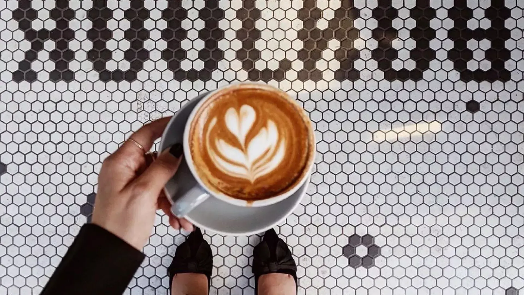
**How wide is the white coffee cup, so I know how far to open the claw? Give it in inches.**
~4.1 in.

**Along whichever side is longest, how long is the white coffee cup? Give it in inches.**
~5.8 in.

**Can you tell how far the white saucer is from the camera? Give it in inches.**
~24.4 in.

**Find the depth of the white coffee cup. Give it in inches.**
~22.7 in.

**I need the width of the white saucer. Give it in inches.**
~5.6 in.

